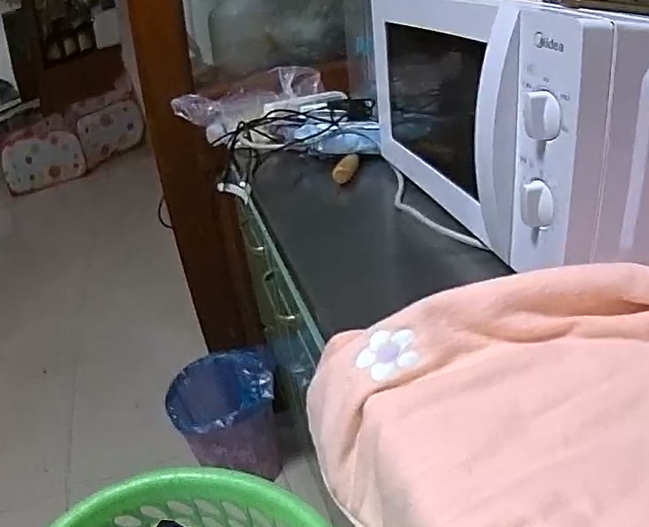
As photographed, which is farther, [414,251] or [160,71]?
[160,71]

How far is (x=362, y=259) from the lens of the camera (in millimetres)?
568

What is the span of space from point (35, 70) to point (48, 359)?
11.545 feet

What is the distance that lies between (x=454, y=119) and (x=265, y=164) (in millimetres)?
392

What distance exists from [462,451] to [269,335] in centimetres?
89.5

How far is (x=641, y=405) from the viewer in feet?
1.095

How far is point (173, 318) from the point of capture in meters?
1.931

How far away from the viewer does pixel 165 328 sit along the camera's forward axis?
6.199ft

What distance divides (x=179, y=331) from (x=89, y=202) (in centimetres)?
177.7

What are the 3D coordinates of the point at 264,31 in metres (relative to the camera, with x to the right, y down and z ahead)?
(-0.140, -0.489, 1.095)

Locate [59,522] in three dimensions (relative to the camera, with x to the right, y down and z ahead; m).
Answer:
(-0.211, 0.182, 0.356)

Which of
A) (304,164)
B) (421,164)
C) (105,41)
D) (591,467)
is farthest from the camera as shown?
(105,41)

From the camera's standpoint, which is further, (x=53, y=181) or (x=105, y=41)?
(x=105, y=41)

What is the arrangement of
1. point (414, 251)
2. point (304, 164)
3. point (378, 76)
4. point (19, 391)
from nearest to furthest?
point (414, 251) < point (378, 76) < point (304, 164) < point (19, 391)

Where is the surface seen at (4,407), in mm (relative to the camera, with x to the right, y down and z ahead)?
(-1119, 425, 1644)

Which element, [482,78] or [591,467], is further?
[482,78]

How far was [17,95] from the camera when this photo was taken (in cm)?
478.7

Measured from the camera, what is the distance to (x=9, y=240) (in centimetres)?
296.9

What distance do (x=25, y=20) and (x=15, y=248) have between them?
2601mm

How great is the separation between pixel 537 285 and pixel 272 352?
0.899m

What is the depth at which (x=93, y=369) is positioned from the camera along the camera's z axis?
1.746 meters

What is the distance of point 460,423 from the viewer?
345mm

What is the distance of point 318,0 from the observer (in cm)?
109.8
